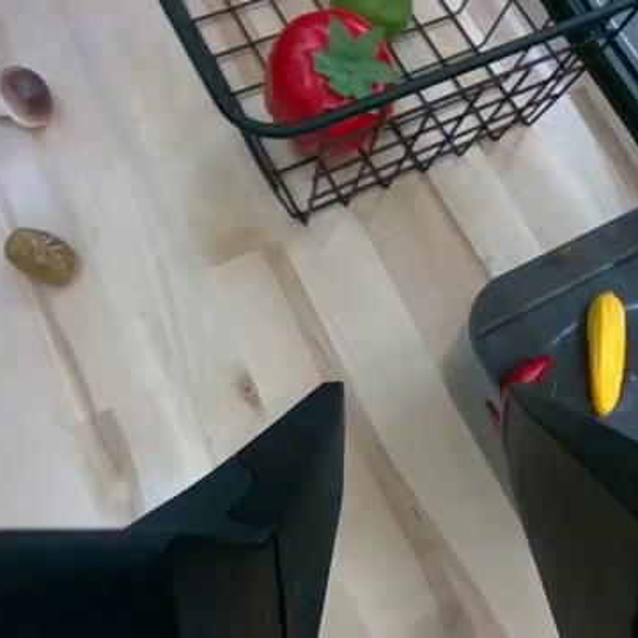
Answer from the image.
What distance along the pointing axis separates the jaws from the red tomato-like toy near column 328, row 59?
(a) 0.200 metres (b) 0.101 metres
(a) 0.200 metres
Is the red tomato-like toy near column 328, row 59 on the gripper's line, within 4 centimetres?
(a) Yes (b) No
(b) No
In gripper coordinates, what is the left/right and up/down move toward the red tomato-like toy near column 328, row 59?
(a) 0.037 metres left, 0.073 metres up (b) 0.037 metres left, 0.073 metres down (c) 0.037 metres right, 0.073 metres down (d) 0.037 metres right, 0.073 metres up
(a) 0.037 metres left, 0.073 metres up
